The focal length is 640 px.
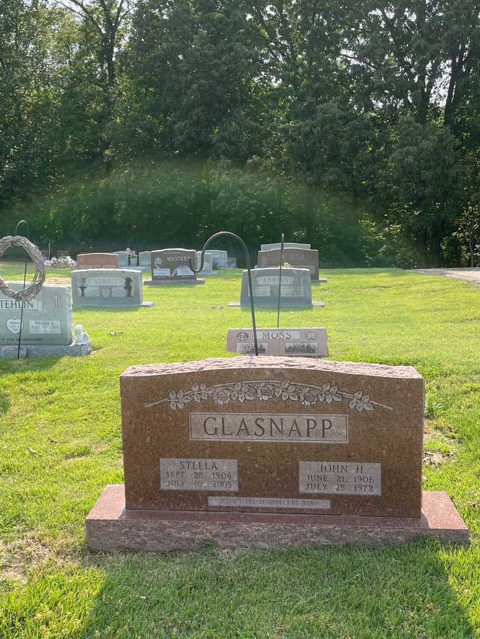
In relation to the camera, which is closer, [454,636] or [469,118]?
[454,636]

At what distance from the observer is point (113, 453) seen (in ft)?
15.7

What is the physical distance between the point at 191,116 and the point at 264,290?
1800 centimetres

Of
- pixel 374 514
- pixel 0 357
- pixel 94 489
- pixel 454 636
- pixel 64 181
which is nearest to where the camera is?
pixel 454 636

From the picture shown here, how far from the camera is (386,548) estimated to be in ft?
11.1

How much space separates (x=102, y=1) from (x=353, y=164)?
1791 centimetres

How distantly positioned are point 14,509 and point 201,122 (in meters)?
27.0

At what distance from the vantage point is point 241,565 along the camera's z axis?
3252mm

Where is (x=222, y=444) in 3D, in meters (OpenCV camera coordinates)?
(-0.09, 0.68, 3.51)

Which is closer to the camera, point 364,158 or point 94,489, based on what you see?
point 94,489

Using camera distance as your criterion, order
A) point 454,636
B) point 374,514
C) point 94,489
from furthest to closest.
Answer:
point 94,489, point 374,514, point 454,636

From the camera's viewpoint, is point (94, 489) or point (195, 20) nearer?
point (94, 489)

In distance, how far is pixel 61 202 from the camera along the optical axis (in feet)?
109

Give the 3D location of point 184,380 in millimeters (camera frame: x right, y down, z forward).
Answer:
(-302, 331, 3483)

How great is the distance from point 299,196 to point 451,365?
874 inches

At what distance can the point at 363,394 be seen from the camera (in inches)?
134

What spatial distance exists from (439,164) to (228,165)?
8.83 meters

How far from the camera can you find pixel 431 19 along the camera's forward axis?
25111mm

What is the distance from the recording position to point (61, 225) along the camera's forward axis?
32.7 m

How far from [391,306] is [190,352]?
608 cm

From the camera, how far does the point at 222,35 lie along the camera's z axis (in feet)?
92.9

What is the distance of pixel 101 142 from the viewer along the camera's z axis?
33.7 m

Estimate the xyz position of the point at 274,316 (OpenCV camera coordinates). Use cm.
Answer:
(59, -5, 1124)
